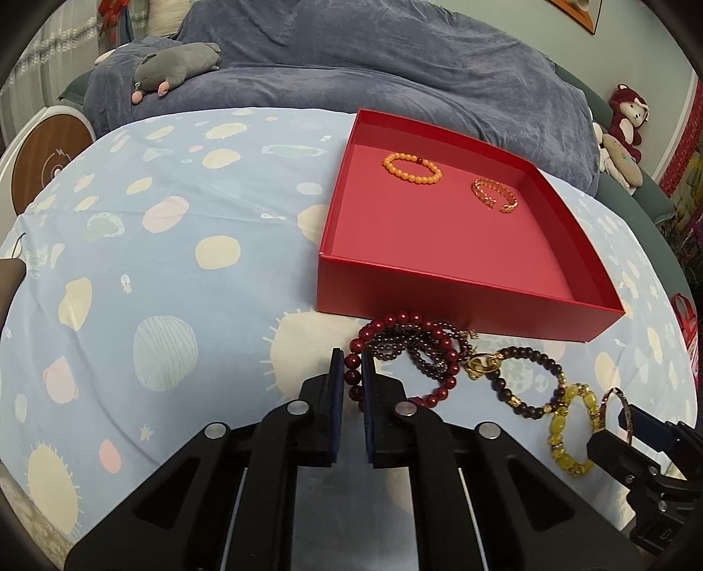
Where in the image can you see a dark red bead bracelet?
[398,323]

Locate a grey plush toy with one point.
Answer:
(176, 66)

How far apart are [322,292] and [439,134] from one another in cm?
25.7

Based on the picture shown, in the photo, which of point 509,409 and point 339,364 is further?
point 509,409

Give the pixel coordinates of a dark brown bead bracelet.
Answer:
(527,378)

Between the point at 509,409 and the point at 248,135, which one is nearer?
the point at 509,409

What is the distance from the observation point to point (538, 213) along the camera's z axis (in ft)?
0.86

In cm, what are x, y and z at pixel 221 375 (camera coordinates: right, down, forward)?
(-6.8, 4.7, 12.4)

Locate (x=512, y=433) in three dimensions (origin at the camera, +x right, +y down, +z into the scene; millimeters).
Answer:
(97, 89, 124)

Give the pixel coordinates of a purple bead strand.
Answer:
(422, 351)

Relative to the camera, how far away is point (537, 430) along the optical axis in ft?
0.41

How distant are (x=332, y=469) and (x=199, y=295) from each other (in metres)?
0.12

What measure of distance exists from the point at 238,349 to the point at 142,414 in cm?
7.0

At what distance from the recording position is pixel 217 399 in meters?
0.12

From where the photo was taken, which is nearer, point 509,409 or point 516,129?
point 509,409

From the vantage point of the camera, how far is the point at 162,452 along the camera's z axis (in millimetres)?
91

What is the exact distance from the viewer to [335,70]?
81.1cm

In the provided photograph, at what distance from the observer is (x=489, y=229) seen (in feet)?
0.77

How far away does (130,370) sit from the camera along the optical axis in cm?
11.1

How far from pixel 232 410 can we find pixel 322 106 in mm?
825

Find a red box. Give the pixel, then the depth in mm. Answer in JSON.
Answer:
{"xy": [465, 302], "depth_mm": 138}

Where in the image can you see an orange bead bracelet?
[411,168]

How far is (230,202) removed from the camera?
20.5 centimetres
